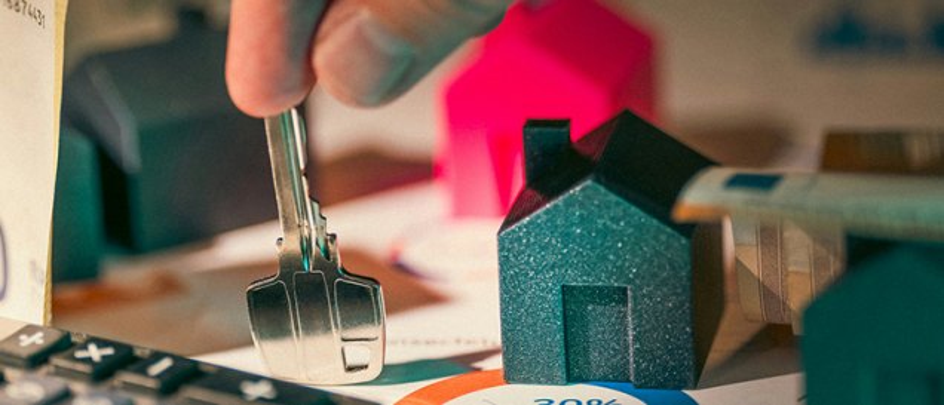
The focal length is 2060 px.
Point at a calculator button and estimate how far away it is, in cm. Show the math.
Pixel: (92, 359)
Edge pixels: (54, 365), (132, 352)
Apparent size = √((132 − 54)² + (365 − 352)²) = 79 px
Physical size ≈ 1.4 cm
Depth = focal length × physical size / apparent size = 2060 × 1.4 / 79 = 36.5 cm
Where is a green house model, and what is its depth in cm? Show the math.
Pixel: (606, 260)
Edge pixels: (600, 126), (612, 379)
Apparent size = √((612 − 600)² + (379 − 126)²) = 253 px
Physical size ≈ 4.5 cm
Depth = focal length × physical size / apparent size = 2060 × 4.5 / 253 = 36.6 cm
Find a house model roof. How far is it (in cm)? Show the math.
Pixel: (607, 166)
Edge pixels: (527, 169), (713, 163)
Apparent size = √((713 − 527)² + (169 − 163)²) = 186 px
Physical size ≈ 3.4 cm
Depth = focal length × physical size / apparent size = 2060 × 3.4 / 186 = 37.7 cm
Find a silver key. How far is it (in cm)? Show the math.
Pixel: (312, 284)
Edge pixels: (276, 117), (333, 382)
Apparent size = √((333 − 276)² + (382 − 117)²) = 271 px
Physical size ≈ 5.0 cm
Depth = focal length × physical size / apparent size = 2060 × 5.0 / 271 = 38.0 cm
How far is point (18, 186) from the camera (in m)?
0.397
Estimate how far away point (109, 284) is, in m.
0.458
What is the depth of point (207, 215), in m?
0.484
